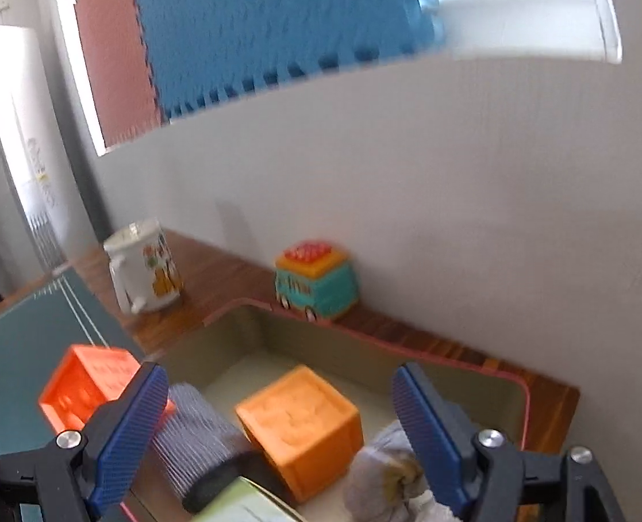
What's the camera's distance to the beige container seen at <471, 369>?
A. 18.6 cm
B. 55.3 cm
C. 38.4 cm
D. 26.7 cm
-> A
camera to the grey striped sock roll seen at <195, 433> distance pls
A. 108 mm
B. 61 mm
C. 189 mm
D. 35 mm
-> C
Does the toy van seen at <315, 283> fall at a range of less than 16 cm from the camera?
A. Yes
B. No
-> B
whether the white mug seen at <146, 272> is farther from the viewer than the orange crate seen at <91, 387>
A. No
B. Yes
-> B
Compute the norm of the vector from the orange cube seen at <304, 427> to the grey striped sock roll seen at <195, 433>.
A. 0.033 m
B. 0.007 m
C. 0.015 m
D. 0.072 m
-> D
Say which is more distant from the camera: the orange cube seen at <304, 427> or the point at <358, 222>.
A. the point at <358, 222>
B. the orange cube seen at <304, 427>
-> A
